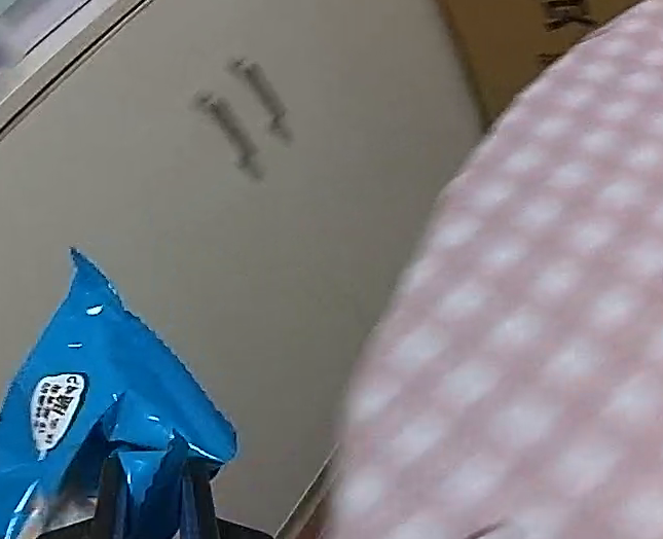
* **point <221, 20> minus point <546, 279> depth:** 18.3 inches
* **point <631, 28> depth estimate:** 11.5 inches
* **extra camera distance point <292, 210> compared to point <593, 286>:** 23.7 inches
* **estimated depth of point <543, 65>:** 39.6 inches
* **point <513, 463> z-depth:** 6.8 inches
